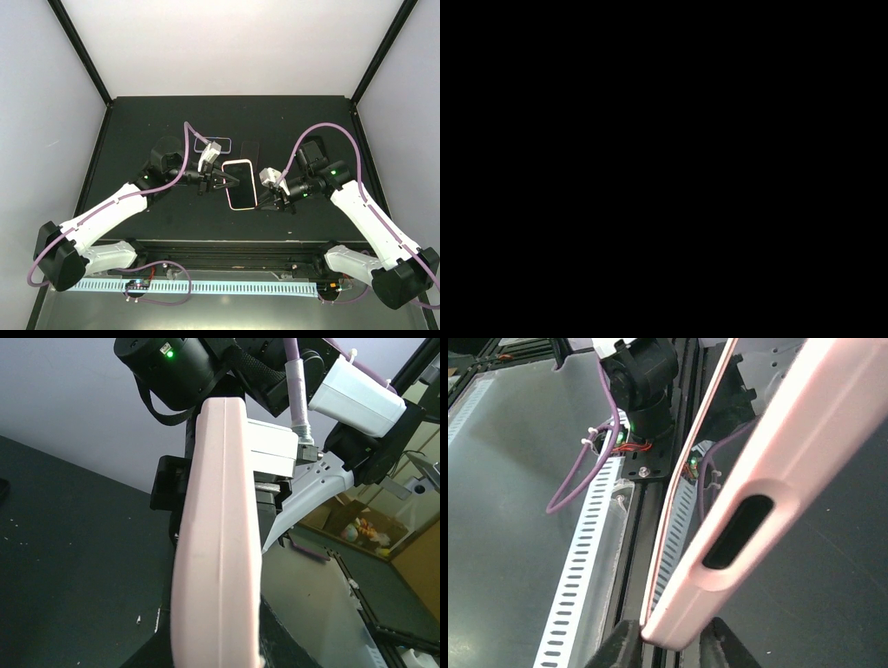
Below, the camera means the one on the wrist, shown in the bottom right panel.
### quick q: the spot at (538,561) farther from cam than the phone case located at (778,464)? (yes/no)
yes

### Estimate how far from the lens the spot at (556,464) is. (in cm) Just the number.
53.9

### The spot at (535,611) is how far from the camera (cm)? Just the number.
38.4

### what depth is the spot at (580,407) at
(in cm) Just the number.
62.6

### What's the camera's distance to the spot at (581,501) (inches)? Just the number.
18.8

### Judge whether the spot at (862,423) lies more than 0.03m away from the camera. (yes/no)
yes

